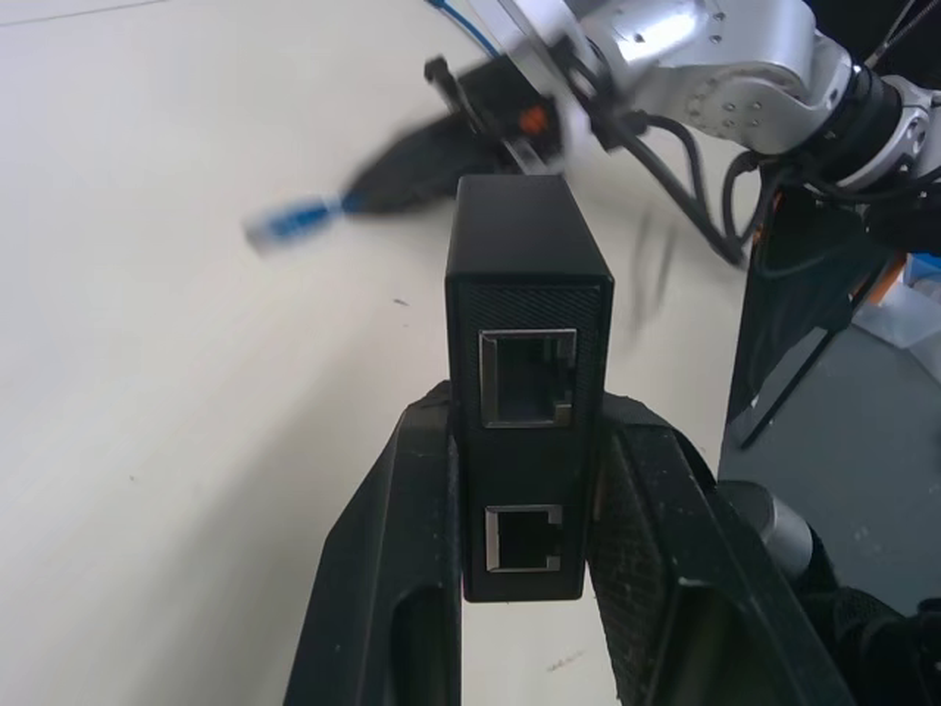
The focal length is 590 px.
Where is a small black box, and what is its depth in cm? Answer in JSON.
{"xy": [527, 368], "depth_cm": 7.4}
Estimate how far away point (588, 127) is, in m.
0.291
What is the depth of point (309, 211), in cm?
26.2
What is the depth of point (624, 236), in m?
0.351
